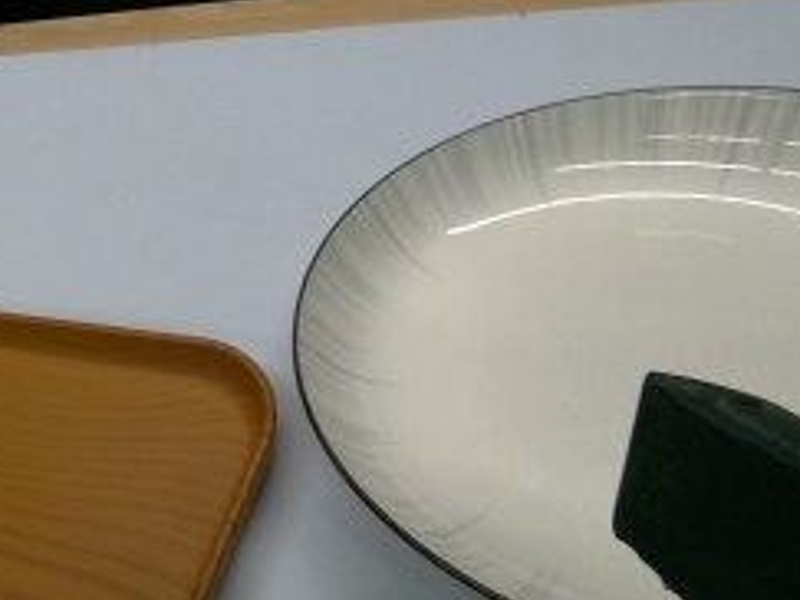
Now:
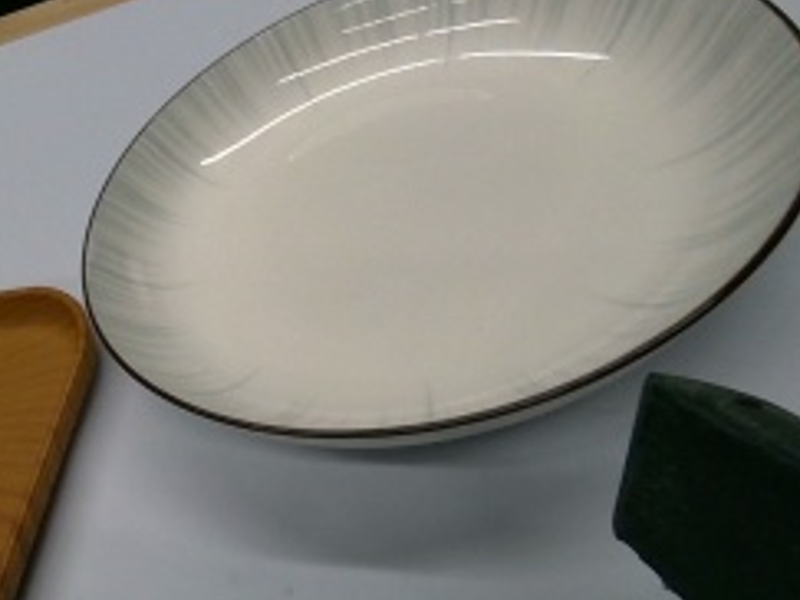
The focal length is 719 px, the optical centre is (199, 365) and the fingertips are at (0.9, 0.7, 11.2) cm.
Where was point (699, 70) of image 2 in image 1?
out of view
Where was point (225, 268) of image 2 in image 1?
[434, 373]
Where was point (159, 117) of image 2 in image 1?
[385, 182]
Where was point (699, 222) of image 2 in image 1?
out of view
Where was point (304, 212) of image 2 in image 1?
[529, 330]
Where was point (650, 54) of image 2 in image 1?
out of view
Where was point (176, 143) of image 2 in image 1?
[394, 217]
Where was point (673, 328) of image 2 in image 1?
out of view
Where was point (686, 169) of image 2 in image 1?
out of view
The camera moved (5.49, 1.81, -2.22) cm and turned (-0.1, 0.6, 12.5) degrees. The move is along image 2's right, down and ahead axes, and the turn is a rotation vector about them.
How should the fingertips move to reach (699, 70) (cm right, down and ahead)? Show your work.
In image 1: out of view, so can't triangulate
Estimated depth ≈ 17.5 cm
Right of the camera ≈ 12.3 cm
Down from the camera ≈ -7.3 cm
From the fingertips = (right, down, depth) - fingertips = (12.3, -7.3, 17.5) - (0.9, 0.7, 11.2) = (11.4, -8.0, 6.3) cm
Between the fingers? no
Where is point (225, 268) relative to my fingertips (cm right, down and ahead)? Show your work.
In image 1: (434, 373)
Lens distortion: small
Without the rotation = (434, 373) rotated by (0.1, -0.6, -12.5) degrees = (422, 322)
Shift in x = 422 - 225 = 197 px
Pixels from centre = 422 - 199 = 223 px
Depth = (focal length × move right - pixels from centre × move ahead) / shift = (719 × 5.49 - 223 × (-2.22)) / 197 = (3947.31 - (-495.06)) / 197 = 4442.37 / 197 = 22.6 cm
Right of the camera = (x - centre x) × depth / focal length = (225 - 199) × 22.6 / 719 = 0.8 cm
Down from the camera = (y - centre y) × depth / focal length = (268 - 365) × 22.6 / 719 = -3.0 cm
From the fingertips = (right, down, depth) - fingertips = (0.8, -3.0, 22.6) - (0.9, 0.7, 11.2) = (-0.1, -3.7, 11.4) cm
Between the fingers? no
